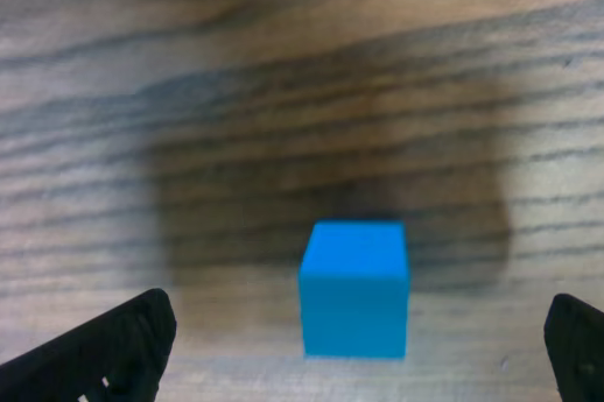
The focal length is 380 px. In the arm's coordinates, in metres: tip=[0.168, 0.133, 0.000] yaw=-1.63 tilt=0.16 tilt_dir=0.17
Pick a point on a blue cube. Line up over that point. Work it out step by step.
Blue cube: pixel (356, 287)
Where the gripper would land: (358, 313)
Gap right in the image ≈ -0.001 m
Gap up in the image ≈ 0.013 m
Image right, in the arm's axes = (cos(yaw), sin(yaw)) = (cos(-1.63), sin(-1.63)) = (-0.059, -0.998)
Image up, in the arm's axes = (-sin(yaw), cos(yaw)) = (0.998, -0.059)
Move = gap right × image right + gap up × image up = -0.001 × (-0.059, -0.998) + 0.013 × (0.998, -0.059) = (0.013, 0.000) m
Goal = tip + move = (0.168, 0.133) + (0.013, 0.000) = (0.181, 0.133) m
Distance to move = √(0.013² + 0.000²) = 0.013 m
Lined up before moving (within 0.02 m)? 0.013 < 0.02, so yes
